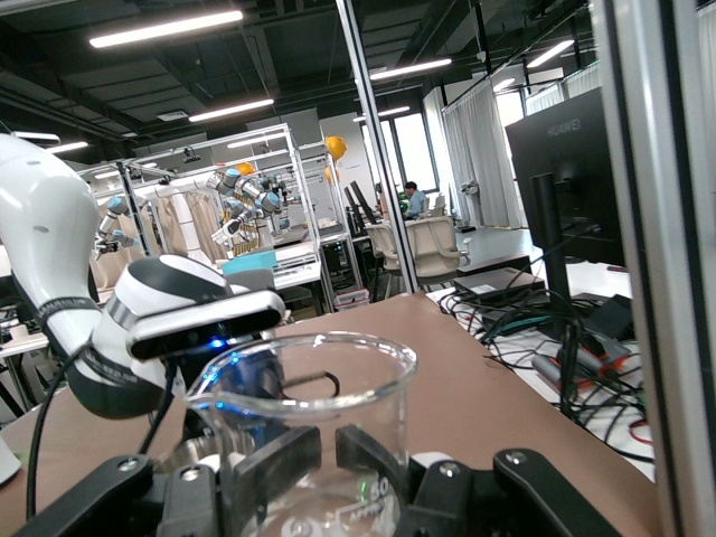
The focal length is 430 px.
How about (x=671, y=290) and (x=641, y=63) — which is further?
(x=671, y=290)

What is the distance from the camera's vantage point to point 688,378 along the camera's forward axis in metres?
0.285

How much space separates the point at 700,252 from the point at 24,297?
0.625 metres

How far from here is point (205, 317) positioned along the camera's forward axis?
0.327 metres

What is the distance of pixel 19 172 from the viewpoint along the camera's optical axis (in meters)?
0.475

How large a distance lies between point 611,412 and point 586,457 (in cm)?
10.9

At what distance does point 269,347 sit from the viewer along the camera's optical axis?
0.446 feet

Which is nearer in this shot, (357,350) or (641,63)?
(357,350)

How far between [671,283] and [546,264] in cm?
59.8

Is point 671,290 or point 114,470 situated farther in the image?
point 671,290

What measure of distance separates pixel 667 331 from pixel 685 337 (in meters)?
0.010

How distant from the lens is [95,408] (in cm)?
41.8

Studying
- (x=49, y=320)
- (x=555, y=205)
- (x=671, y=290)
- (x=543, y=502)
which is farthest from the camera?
(x=555, y=205)

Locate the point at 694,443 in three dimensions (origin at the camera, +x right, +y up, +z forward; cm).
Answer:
(22.8, -11.8, 29.3)

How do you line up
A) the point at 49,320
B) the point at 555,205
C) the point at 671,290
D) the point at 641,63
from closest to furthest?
the point at 641,63, the point at 671,290, the point at 49,320, the point at 555,205

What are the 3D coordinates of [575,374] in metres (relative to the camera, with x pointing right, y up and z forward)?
(0.339, -0.164, 0.678)

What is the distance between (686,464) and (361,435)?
32.2 centimetres

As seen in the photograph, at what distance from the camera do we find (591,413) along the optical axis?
0.586m

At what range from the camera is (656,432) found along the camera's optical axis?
323mm

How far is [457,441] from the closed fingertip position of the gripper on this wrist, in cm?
49.6

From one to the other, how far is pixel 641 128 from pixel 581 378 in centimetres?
51.1

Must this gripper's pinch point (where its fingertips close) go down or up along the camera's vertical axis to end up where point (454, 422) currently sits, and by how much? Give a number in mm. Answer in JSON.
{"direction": "down", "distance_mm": 170}

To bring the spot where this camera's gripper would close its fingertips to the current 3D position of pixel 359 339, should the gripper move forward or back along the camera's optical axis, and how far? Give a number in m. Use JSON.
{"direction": "back", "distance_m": 0.025}

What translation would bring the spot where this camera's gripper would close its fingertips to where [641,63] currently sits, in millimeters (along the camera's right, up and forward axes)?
(179, 184, 92)

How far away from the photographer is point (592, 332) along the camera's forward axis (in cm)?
73.9

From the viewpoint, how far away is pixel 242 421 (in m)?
0.095

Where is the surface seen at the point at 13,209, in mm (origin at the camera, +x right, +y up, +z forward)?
(-375, 66, 464)
